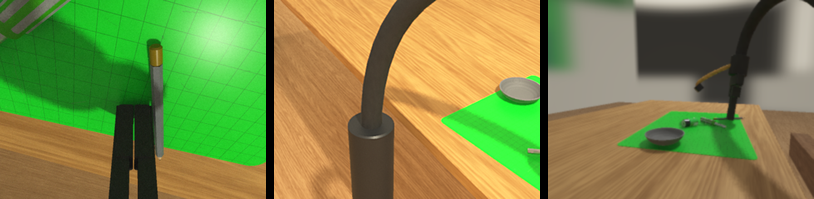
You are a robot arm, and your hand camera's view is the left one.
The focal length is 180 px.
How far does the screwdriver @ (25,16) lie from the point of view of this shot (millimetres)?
Approximately 95 millimetres.
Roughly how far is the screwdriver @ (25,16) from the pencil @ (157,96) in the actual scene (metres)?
They're about 0.091 metres apart.
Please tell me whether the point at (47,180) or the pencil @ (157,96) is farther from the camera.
The point at (47,180) is more distant.
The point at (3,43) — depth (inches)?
5.0 inches or so.
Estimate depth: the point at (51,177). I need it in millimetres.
About 1801 millimetres from the camera.
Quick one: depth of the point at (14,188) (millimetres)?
2078 millimetres.
